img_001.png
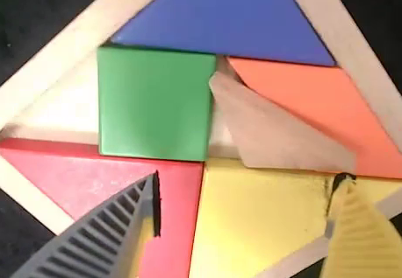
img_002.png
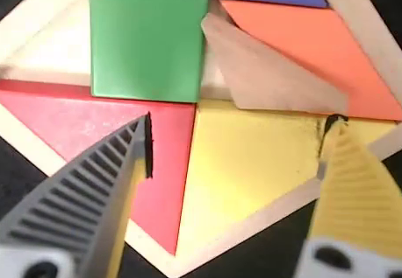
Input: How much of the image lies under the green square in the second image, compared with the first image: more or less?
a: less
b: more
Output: b
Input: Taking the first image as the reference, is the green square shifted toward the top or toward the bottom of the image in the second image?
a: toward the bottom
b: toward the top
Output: b
